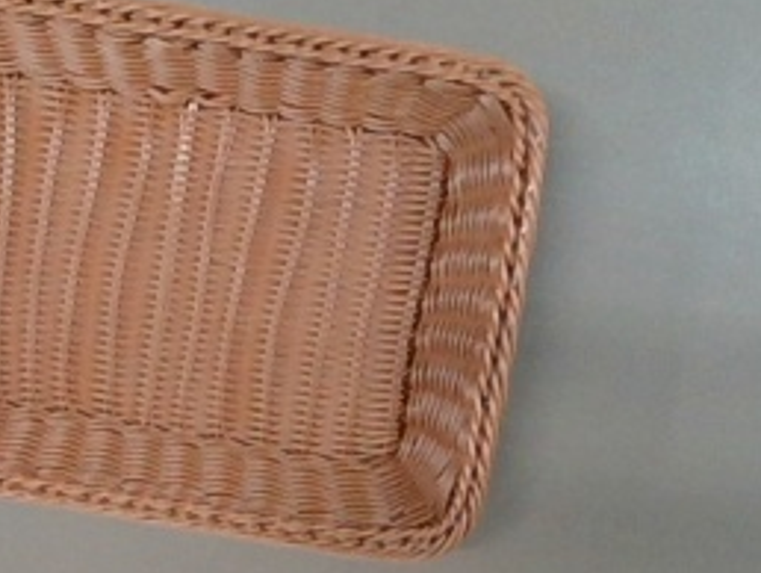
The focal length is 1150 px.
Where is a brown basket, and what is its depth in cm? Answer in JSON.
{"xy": [151, 261], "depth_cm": 60.6}
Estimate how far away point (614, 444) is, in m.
0.62
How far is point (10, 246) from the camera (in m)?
0.61
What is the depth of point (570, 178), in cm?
59.7
